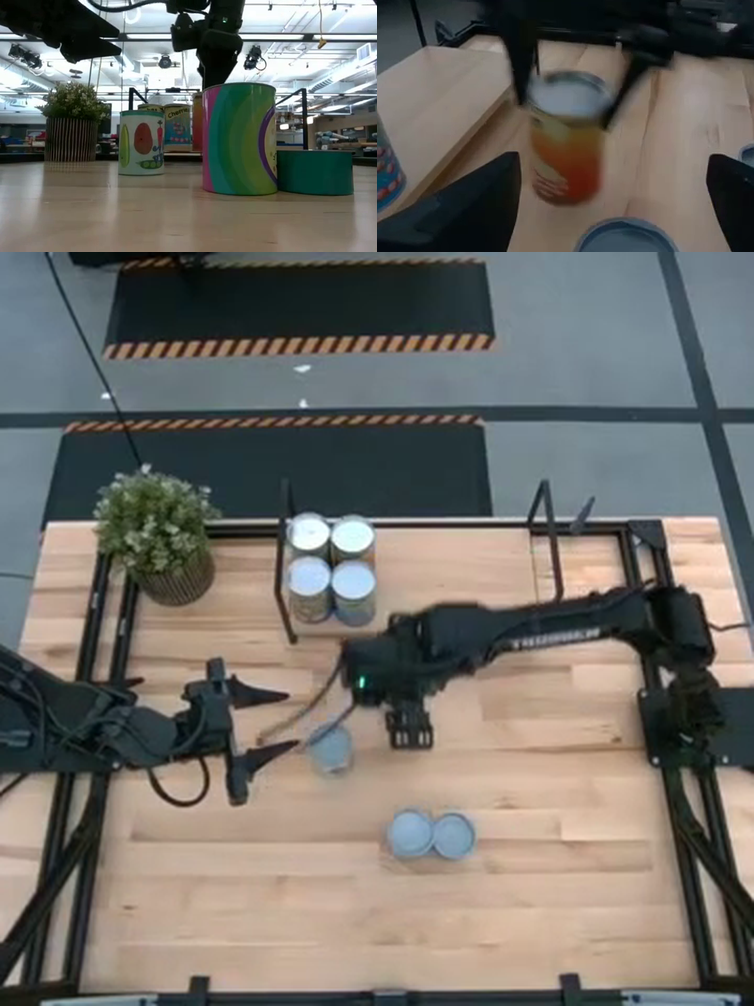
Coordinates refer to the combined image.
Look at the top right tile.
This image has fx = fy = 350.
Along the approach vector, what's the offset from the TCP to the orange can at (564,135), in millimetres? Approximately 140 millimetres.
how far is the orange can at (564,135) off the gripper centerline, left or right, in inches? 1.2 inches left to line up with the orange can at (564,135).
